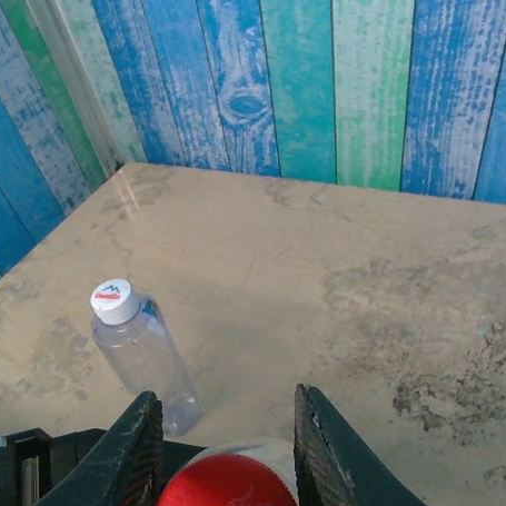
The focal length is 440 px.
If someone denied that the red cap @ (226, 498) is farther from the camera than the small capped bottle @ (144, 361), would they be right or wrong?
Right
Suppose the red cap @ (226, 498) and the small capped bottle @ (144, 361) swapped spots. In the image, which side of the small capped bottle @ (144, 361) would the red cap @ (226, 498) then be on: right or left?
Left
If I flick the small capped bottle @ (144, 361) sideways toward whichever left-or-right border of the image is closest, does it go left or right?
Left
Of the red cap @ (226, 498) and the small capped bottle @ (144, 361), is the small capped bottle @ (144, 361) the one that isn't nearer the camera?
Yes
